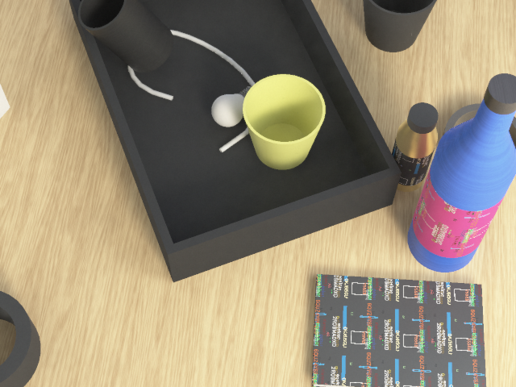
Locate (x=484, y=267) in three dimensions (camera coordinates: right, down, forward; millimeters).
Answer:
(246, 80, 1034)

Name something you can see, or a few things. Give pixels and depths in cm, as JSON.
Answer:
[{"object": "bottle", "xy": [466, 182], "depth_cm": 86.1}, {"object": "book", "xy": [397, 333], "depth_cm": 98.4}]

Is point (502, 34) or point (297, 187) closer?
point (297, 187)

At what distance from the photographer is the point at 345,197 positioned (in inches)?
39.49

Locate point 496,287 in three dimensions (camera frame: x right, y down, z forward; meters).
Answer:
(0.256, 0.101, 1.023)

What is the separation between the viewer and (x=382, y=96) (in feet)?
3.72

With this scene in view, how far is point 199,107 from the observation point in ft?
3.68

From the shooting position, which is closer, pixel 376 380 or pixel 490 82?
pixel 490 82

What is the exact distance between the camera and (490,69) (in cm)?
115.3

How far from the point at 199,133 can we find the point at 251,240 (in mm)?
168

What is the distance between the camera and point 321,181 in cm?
107.8

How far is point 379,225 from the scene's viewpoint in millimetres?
1056

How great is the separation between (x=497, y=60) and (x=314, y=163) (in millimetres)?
270

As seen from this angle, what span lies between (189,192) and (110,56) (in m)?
0.21

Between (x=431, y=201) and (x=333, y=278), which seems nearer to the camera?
(x=431, y=201)

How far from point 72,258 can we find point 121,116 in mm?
163

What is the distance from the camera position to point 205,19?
1.18 meters

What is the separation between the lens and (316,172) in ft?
3.56
